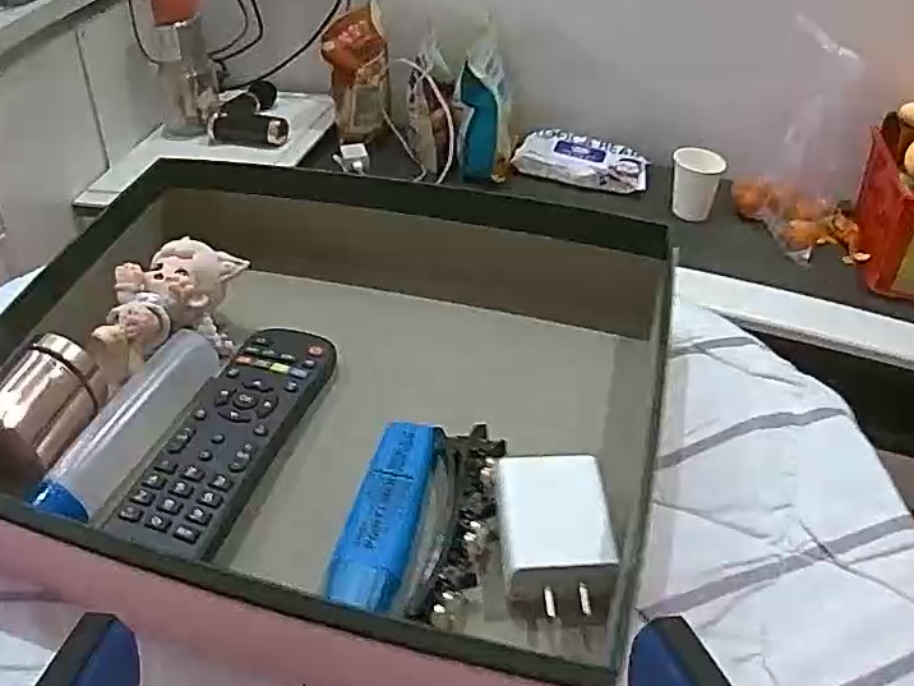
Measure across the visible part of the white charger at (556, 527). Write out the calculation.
Actual size ≈ 6.0 cm
Edges: (549, 456), (565, 618)
Apparent size = √((565 − 549)² + (618 − 456)²) = 163 px
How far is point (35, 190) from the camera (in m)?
0.995
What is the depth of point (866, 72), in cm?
89.1
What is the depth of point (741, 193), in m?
1.018
